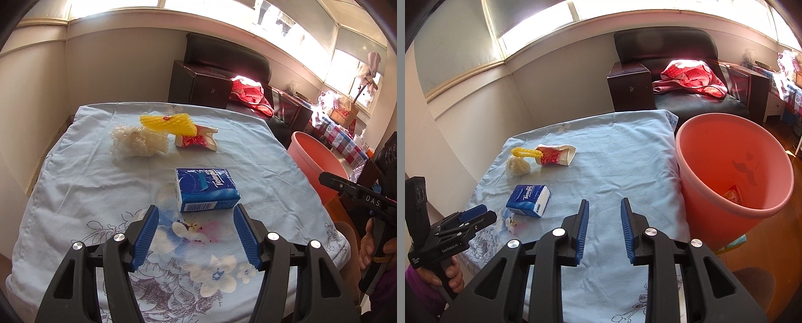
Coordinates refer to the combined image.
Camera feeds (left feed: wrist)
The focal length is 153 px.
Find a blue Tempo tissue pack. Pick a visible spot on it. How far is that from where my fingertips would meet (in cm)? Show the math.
Where the fingertips would meet: pixel (196, 208), depth ≈ 13.1 cm
Blue Tempo tissue pack: pixel (207, 190), depth ≈ 17.6 cm
Forward = object depth - fingertip depth = 17.6 - 13.1 = 4.5 cm
Right of the fingertips ≈ 1.2 cm
Down from the fingertips ≈ -1.0 cm
Straight-line distance = √(forward² + right² + down²) = √(4.5² + 1.2² + (-1.0)²) = 4.8 cm
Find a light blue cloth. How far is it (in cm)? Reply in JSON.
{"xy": [87, 179], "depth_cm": 17.6}
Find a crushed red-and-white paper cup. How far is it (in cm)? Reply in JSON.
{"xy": [198, 142], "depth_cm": 26.7}
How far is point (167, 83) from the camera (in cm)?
115.5
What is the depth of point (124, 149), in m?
0.210
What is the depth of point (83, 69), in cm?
77.6
